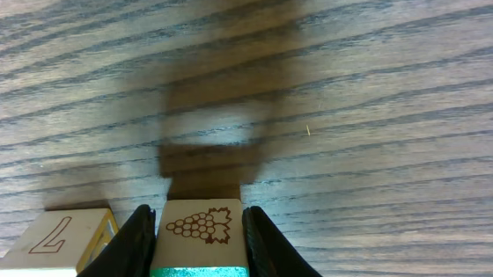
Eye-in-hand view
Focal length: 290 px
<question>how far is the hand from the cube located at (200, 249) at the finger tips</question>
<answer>13 mm</answer>
